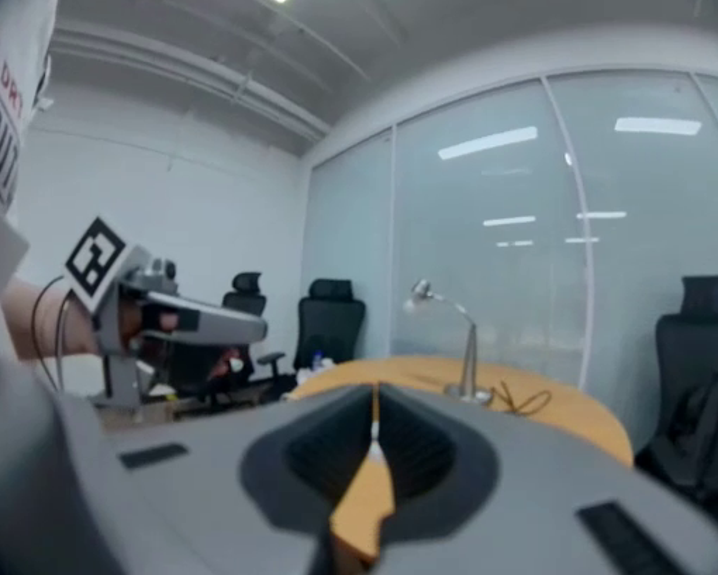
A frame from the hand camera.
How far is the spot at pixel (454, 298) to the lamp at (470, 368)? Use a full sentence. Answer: The 3D distance between the spot at pixel (454, 298) and the lamp at (470, 368) comes to 0.59 m.
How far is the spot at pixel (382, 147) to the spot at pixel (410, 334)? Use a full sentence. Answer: The 3D distance between the spot at pixel (382, 147) and the spot at pixel (410, 334) comes to 1.43 m.
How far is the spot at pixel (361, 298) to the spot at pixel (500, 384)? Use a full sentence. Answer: The 3D distance between the spot at pixel (361, 298) and the spot at pixel (500, 384) comes to 1.08 m.
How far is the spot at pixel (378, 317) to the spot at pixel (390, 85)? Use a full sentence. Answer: The 3D distance between the spot at pixel (378, 317) and the spot at pixel (390, 85) comes to 2.03 m.
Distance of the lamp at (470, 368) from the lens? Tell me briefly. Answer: The lamp at (470, 368) sits 0.56 m from the camera.
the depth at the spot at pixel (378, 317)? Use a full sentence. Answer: The estimated depth of the spot at pixel (378, 317) from the camera is 1.46 m.
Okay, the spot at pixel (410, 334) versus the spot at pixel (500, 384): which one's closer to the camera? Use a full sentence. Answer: The nearer to the camera, of the spot at pixel (410, 334) and the spot at pixel (500, 384), is the spot at pixel (500, 384).
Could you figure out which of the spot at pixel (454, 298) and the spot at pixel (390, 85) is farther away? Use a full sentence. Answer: Seen from the camera, of the spot at pixel (454, 298) and the spot at pixel (390, 85) the further one is the spot at pixel (390, 85).
